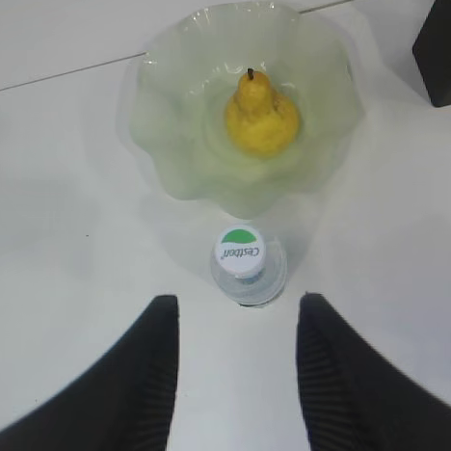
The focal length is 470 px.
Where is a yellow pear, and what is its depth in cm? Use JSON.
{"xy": [262, 120], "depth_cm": 43.0}
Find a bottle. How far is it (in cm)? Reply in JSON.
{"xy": [248, 263], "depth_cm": 28.8}
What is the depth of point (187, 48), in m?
0.483
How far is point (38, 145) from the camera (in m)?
0.521
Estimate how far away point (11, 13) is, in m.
0.568
